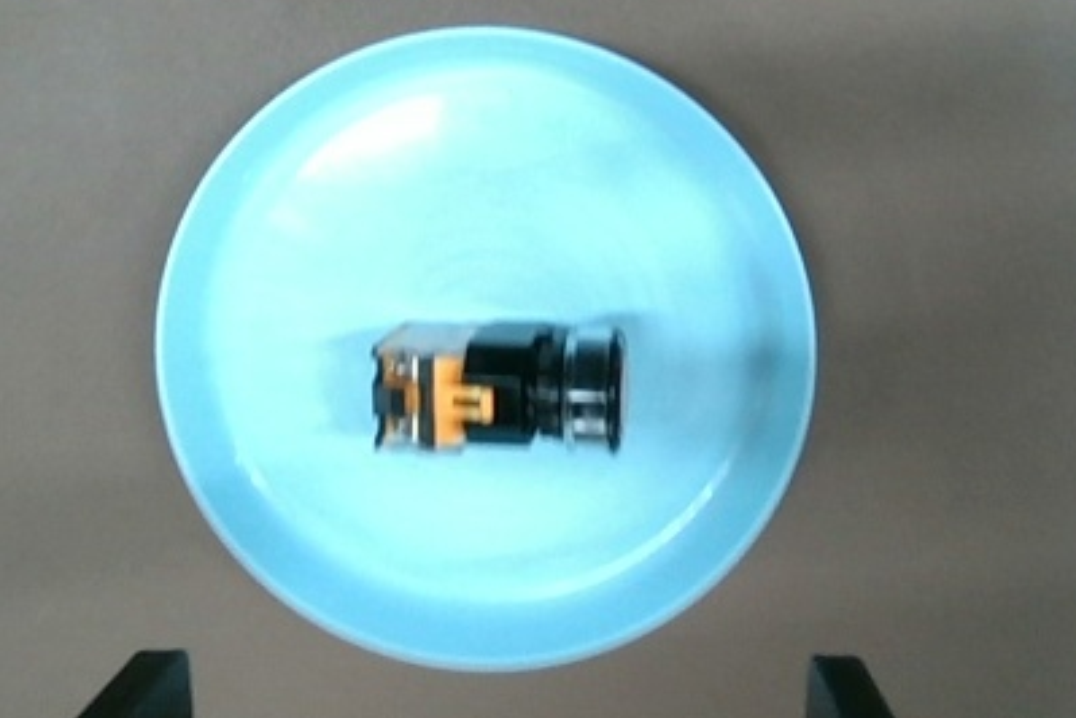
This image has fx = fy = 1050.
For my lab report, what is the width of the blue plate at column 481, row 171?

Somewhere near 183 millimeters.

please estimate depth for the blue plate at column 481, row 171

293 millimeters, roughly.

